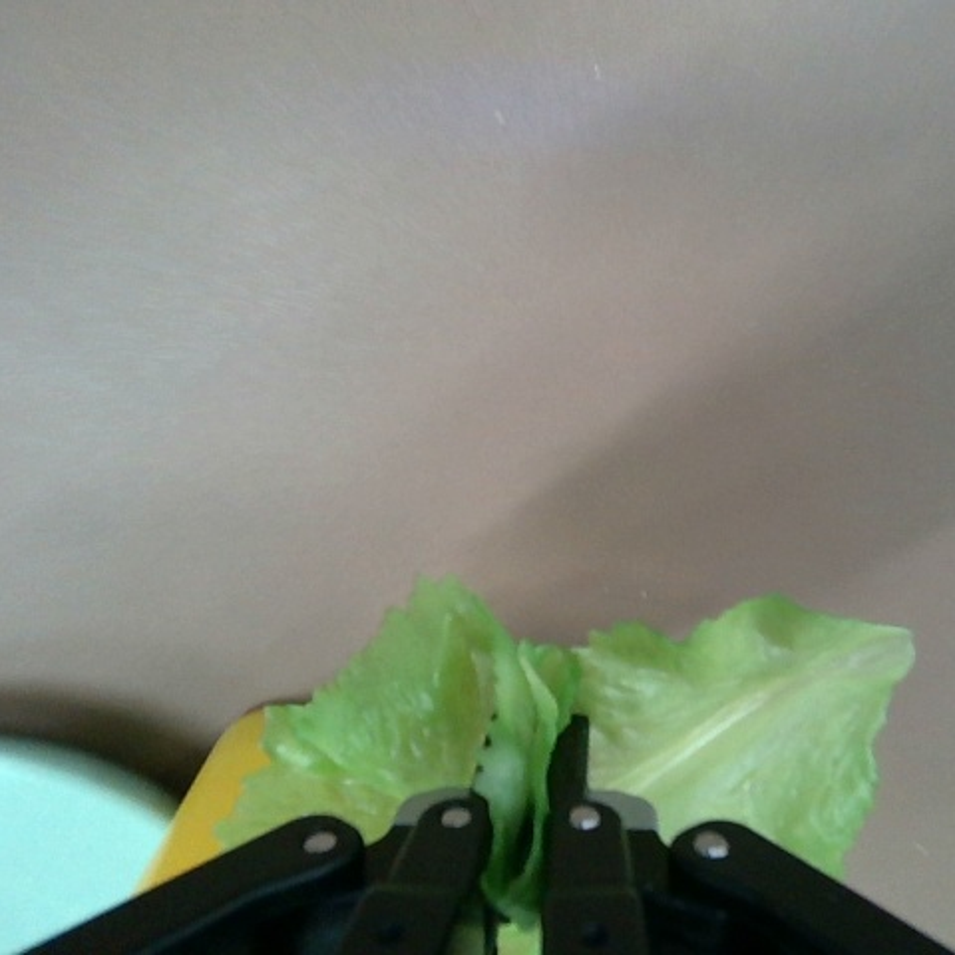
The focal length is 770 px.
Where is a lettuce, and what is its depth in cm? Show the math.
Pixel: (751, 721)
Edge pixels: (264, 741), (874, 774)
Apparent size = √((874 − 264)² + (774 − 741)²) = 611 px
Real size ≈ 12.8 cm
Depth = focal length × real size / apparent size = 770 × 12.8 / 611 = 16.1 cm
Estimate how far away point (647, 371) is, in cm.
22.9
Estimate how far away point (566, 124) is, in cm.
20.4
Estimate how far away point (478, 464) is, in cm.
23.5
